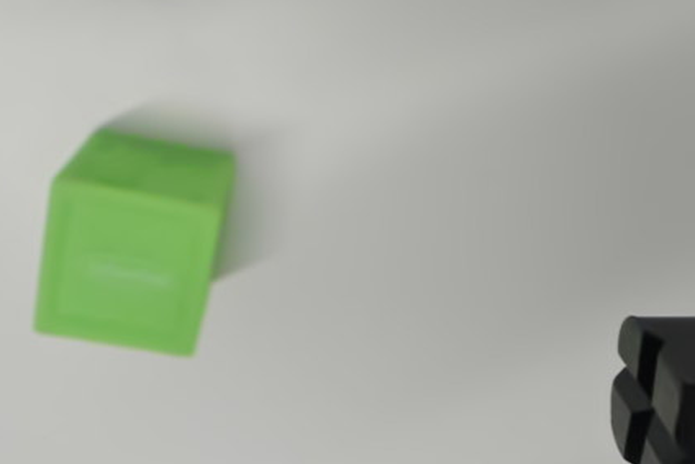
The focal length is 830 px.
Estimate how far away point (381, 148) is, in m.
0.311
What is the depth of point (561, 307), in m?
0.328
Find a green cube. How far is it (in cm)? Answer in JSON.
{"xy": [136, 213], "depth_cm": 26.6}
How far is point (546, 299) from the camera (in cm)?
32.7
